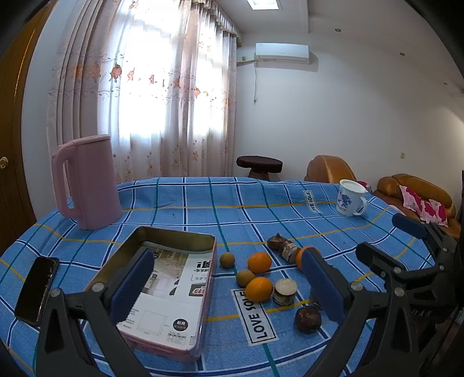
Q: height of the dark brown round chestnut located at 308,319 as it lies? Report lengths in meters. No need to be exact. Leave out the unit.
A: 0.02
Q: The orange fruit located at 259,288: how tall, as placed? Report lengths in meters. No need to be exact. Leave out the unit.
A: 0.03
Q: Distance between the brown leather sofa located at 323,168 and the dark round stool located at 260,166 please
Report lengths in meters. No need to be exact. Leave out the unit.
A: 0.86
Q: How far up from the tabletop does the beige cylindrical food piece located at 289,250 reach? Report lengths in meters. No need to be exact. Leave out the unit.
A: 0.03
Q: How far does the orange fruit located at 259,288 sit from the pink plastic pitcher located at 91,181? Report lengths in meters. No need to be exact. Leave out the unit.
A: 0.39
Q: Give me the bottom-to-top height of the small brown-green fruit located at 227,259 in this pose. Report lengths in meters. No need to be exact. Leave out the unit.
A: 0.02
